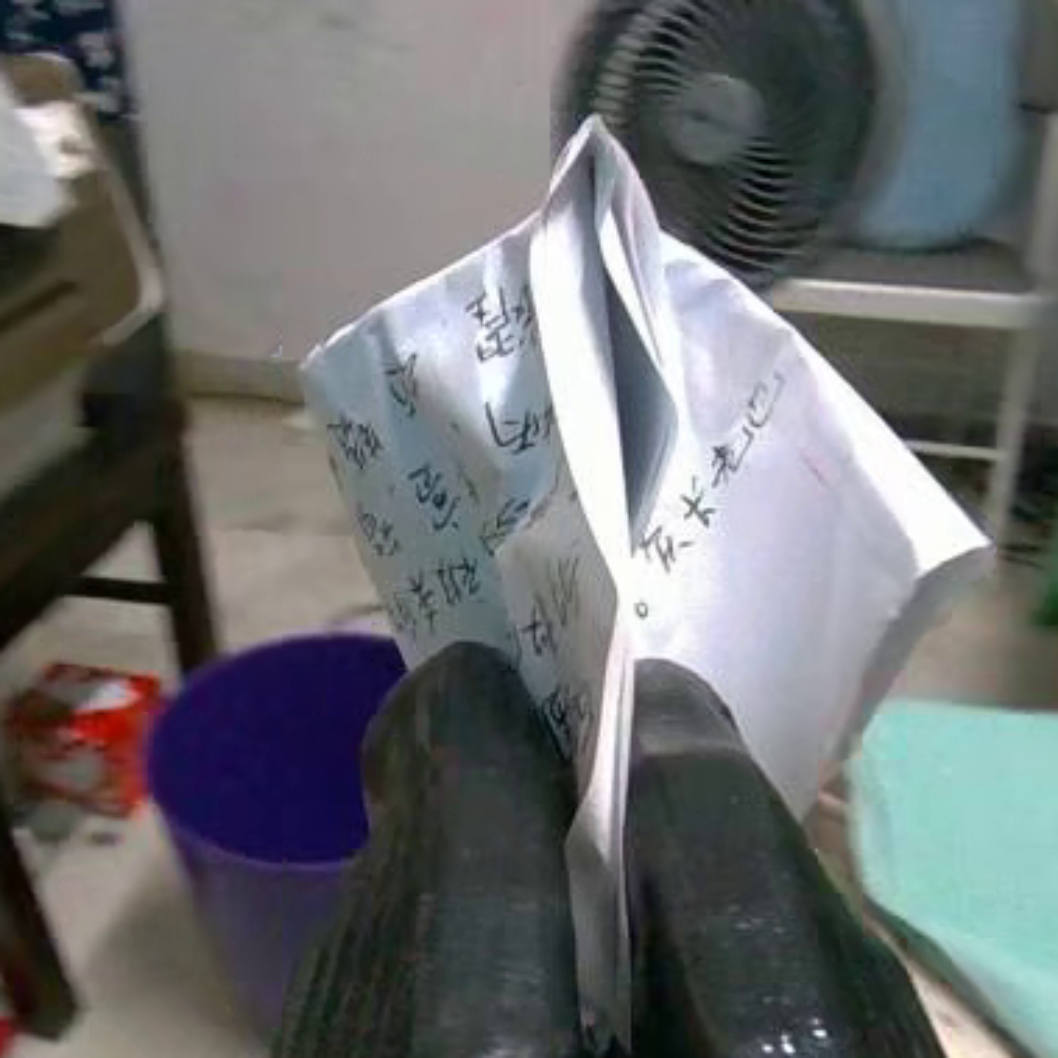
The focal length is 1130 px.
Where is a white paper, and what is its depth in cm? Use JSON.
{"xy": [601, 467], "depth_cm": 8.7}
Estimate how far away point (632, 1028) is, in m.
0.06
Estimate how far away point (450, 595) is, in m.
0.11
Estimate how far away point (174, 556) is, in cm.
107.0
